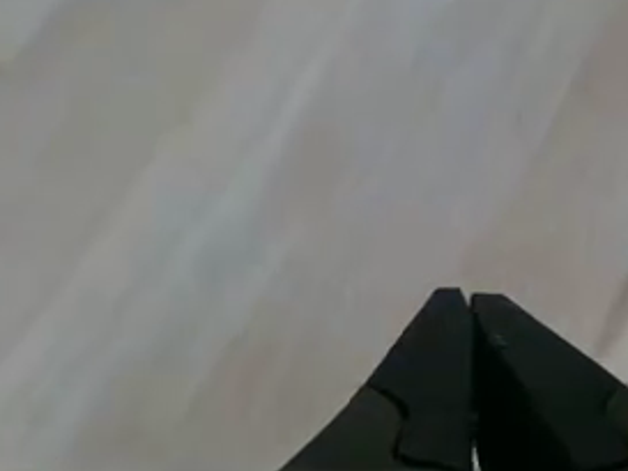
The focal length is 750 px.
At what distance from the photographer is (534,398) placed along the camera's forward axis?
7.1 cm

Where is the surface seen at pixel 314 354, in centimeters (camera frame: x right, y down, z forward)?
(0.1, 3.3, 21.1)

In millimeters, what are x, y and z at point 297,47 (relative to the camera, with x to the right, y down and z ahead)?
(-5, -56, 221)

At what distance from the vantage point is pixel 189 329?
207 millimetres

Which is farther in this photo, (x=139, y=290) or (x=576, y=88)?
(x=576, y=88)

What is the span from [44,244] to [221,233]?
46 mm

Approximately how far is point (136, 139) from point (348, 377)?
0.291 ft

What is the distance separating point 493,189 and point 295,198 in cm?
6.1

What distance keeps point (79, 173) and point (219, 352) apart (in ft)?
0.20

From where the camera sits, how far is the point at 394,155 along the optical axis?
221 mm

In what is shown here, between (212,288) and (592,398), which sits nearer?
(592,398)

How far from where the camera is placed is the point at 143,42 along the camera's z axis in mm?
214

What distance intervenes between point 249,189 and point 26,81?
0.07 m

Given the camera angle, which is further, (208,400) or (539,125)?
(539,125)

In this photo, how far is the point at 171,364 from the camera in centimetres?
20.5

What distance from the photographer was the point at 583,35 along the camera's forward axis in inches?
9.31

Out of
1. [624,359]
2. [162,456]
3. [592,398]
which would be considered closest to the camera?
[592,398]

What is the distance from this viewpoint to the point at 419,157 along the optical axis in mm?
222

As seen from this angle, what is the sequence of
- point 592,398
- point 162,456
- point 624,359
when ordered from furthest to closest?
point 624,359
point 162,456
point 592,398

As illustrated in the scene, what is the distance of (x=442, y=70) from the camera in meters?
0.23

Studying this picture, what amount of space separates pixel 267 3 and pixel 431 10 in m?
0.05

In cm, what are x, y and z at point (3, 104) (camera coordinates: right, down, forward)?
(-8.2, -3.5, 20.6)

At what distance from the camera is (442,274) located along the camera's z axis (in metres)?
0.22
